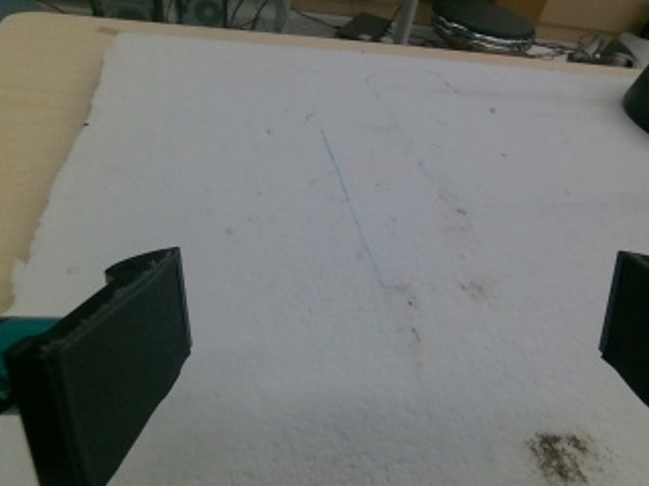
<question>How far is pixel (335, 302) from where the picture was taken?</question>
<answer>about 18.5 cm</answer>
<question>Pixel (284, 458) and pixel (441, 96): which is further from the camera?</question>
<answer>pixel (441, 96)</answer>
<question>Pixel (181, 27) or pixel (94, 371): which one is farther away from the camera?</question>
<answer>pixel (181, 27)</answer>
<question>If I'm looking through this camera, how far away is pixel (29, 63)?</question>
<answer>about 33.2 cm</answer>
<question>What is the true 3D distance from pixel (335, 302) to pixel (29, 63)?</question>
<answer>about 30.7 cm</answer>
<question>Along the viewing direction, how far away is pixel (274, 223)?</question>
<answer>about 21.7 cm</answer>
